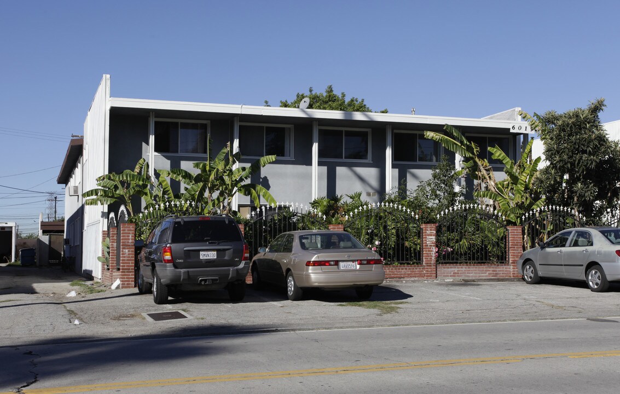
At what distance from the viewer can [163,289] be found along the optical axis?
44.3 feet

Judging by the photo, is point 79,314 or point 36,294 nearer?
point 79,314

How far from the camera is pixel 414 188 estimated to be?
25.8m

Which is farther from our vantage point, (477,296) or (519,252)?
(519,252)

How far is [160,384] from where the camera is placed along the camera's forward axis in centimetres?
660

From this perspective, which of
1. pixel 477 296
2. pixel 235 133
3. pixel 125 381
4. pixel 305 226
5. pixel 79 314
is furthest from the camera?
pixel 235 133

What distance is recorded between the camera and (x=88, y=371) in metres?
7.25

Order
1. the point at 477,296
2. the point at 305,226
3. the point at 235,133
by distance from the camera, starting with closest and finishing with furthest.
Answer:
the point at 477,296
the point at 305,226
the point at 235,133

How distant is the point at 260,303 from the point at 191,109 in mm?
10045

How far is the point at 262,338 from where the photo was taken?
984 centimetres

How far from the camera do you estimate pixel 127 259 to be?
17188 millimetres

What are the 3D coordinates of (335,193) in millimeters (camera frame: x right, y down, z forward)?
(979, -135, 25016)

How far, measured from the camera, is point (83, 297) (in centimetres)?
1559

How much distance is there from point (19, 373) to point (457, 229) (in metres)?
15.2

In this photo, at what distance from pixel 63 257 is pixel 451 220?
25.7m

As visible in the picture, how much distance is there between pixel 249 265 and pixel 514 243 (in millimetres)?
10116

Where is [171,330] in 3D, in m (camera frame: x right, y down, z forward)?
(-2.29, 2.20, 10.86)

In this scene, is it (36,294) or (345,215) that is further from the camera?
(345,215)

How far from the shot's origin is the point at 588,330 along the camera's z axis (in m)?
10.6

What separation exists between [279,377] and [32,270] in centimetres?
3298

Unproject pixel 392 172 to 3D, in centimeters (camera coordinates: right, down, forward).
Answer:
(319, -97, 2555)

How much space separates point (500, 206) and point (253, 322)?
41.9 ft

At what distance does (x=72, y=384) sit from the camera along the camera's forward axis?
6602 millimetres
